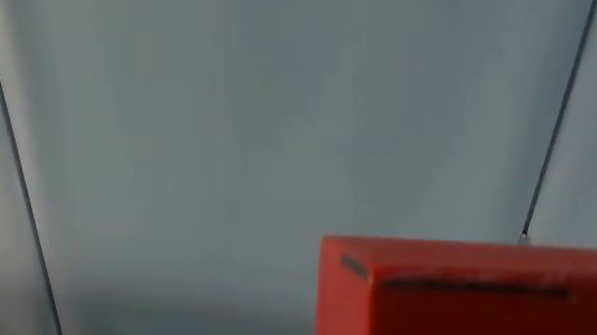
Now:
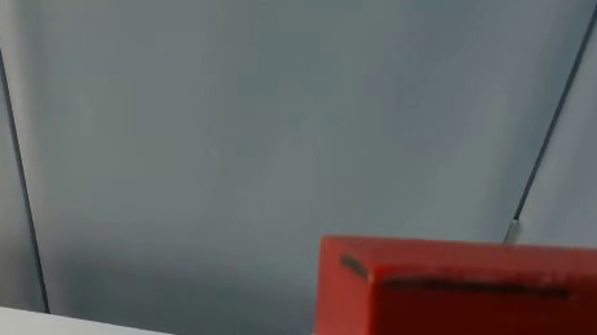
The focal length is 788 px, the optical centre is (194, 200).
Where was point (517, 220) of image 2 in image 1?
[527, 234]
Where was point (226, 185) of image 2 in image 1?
[234, 215]
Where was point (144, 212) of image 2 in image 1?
[155, 247]
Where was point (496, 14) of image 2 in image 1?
[489, 33]
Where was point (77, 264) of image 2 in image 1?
[91, 302]
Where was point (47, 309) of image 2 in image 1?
out of view
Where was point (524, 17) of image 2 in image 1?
[518, 34]
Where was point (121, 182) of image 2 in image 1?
[130, 219]
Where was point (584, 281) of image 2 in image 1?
on the gripper
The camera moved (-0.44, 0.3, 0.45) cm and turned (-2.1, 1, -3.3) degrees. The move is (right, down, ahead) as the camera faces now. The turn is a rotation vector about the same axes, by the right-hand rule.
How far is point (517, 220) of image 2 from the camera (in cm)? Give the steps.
Match in image 1: (527, 234)
Lens distortion: small
With the camera's turn undone = (527, 234) rotated by (2.1, -1, 3.3) degrees = (509, 224)
Shift in x = 509 - 517 = -8 px, too small to triangulate
Estimated depth ~ 61.1 cm
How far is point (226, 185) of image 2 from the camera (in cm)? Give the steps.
Match in image 1: (234, 215)
Lens distortion: small
With the camera's turn undone = (234, 215) rotated by (2.1, -1, 3.3) degrees = (220, 188)
Shift in x = 220 - 226 = -6 px, too small to triangulate
Estimated depth ~ 65.6 cm
